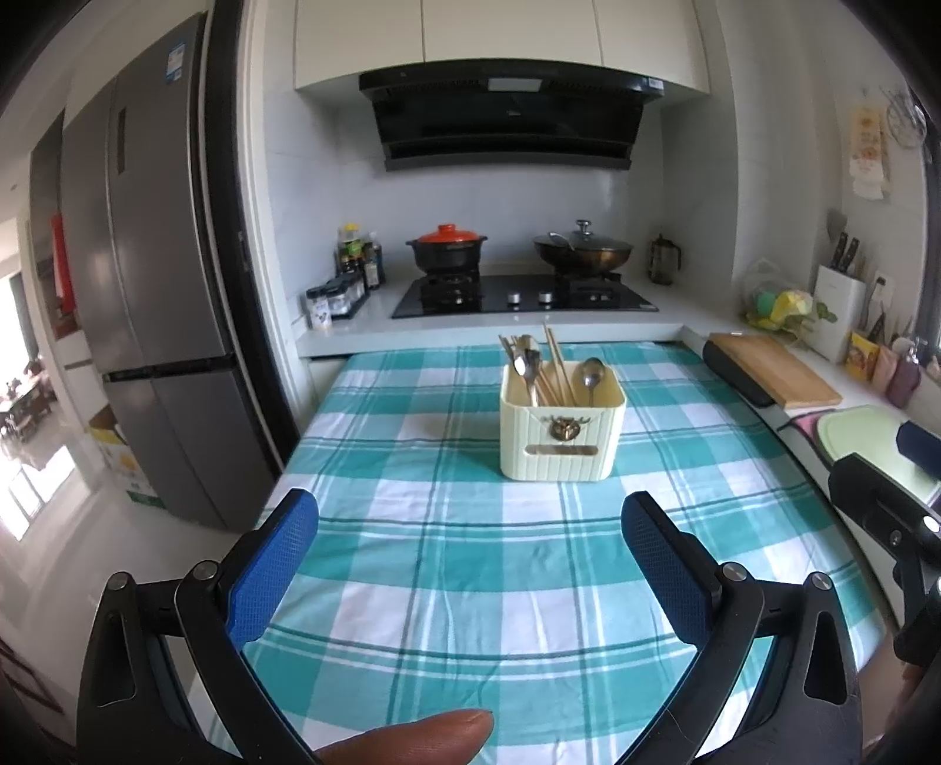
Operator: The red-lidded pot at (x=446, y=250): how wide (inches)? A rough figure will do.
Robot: About 8 inches, judging by the image.
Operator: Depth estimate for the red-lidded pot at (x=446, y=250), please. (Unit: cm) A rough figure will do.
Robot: Estimated at 100 centimetres.
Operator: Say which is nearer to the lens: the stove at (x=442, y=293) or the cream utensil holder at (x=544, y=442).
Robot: The cream utensil holder, it seems.
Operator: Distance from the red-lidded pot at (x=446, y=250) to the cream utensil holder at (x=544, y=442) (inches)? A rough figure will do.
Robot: approx 29 inches
